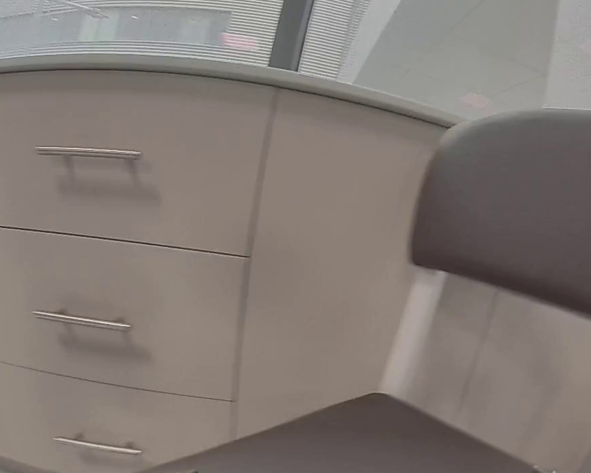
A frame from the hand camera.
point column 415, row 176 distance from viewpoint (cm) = 45.4
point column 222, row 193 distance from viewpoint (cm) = 45.5
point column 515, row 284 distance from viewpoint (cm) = 30.8
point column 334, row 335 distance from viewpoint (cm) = 48.1
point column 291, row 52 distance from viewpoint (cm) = 85.8
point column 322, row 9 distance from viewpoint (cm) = 85.4
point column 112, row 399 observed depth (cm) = 49.1
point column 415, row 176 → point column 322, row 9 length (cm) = 66.0
